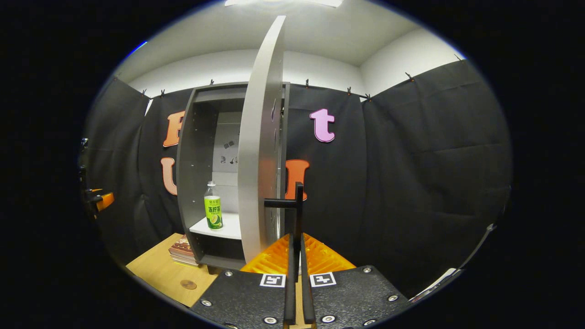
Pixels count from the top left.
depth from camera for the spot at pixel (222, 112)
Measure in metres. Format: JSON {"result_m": 0.74}
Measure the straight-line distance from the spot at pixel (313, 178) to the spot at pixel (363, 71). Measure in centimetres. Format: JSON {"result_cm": 228}
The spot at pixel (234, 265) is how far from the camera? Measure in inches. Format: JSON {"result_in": 20}
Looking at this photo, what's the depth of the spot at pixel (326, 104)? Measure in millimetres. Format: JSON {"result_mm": 1110}
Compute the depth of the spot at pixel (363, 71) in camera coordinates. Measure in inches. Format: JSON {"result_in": 68}
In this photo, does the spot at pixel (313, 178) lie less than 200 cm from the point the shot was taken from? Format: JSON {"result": true}
